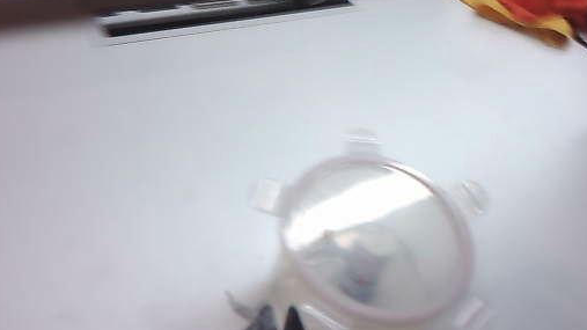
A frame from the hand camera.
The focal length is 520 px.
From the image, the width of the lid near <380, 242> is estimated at 14.6 cm.
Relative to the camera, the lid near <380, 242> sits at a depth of 46.6 cm.
